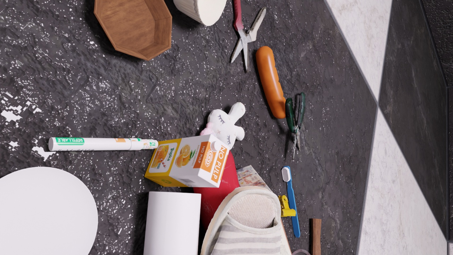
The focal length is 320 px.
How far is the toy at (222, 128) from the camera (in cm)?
58.5
